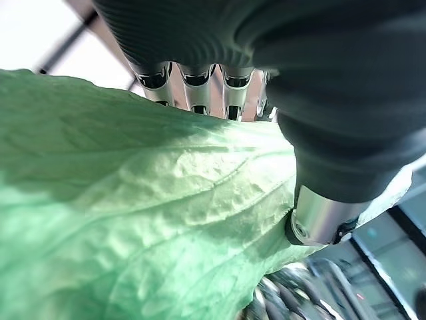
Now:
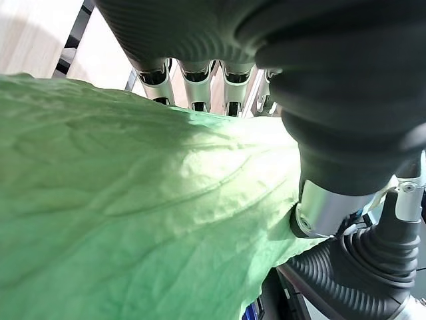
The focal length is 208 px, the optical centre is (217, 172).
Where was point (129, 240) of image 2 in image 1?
moved
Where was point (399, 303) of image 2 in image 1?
out of view
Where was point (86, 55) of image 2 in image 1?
hidden
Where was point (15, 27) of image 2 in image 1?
hidden
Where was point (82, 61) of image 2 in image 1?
hidden
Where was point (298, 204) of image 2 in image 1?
on the gripper
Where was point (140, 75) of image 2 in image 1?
on the gripper
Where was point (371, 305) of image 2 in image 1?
out of view
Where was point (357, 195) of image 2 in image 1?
on the gripper
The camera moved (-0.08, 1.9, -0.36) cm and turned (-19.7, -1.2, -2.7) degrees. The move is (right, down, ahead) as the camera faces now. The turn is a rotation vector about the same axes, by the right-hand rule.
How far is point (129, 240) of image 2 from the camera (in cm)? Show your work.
In image 1: it moved, so can't triangulate
Estimated depth ≈ 7.1 cm
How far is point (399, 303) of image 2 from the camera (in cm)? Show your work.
In image 1: out of view, so can't triangulate
Estimated depth ≈ 15.4 cm
